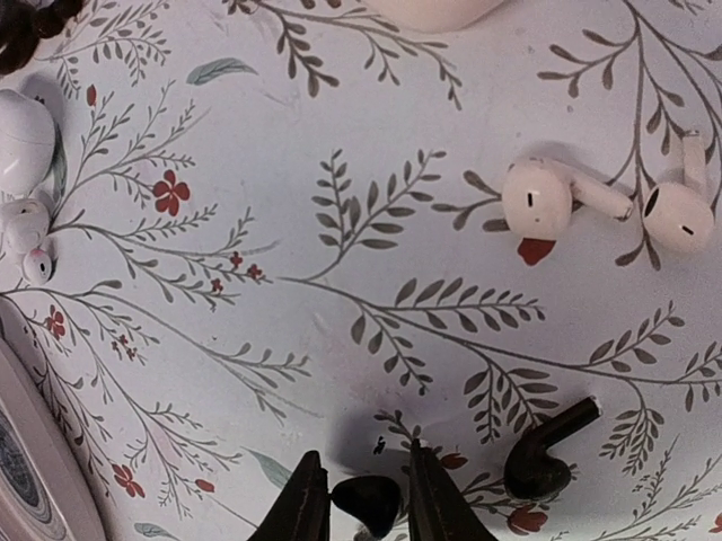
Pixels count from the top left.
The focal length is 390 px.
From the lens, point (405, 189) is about 9 centimeters away.
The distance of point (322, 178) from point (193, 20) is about 7 centimeters.
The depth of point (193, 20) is 10 centimeters.
